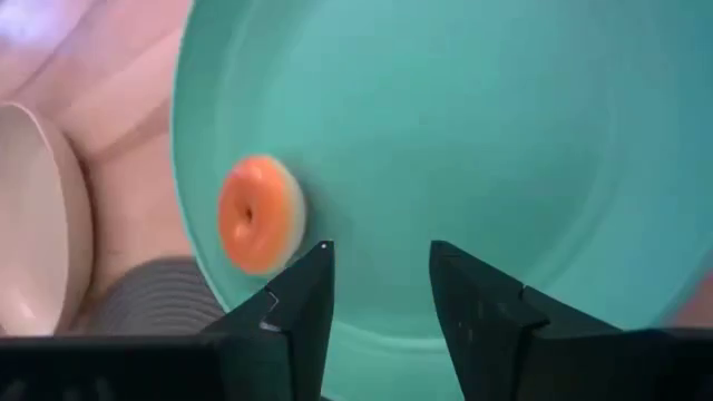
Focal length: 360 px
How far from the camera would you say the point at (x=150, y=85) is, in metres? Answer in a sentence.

The range from the camera to the point at (x=150, y=85) is 0.225 m.

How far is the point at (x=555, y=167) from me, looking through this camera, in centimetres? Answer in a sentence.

Measured from the camera, the point at (x=555, y=167) is 11.2 cm away.

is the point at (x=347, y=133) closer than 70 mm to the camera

No

